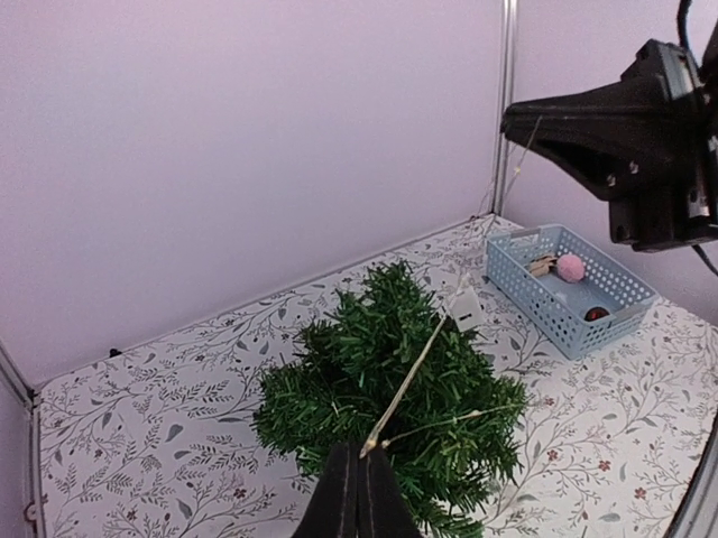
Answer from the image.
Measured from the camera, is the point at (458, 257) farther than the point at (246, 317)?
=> Yep.
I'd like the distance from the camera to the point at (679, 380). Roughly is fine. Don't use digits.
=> Forty-five centimetres.
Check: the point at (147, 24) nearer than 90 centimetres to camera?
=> Yep.
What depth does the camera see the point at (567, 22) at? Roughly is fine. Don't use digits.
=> Sixty-six centimetres.
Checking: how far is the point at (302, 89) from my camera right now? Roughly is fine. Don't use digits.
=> Fifty-nine centimetres.
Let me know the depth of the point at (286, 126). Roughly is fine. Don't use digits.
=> Sixty-one centimetres.
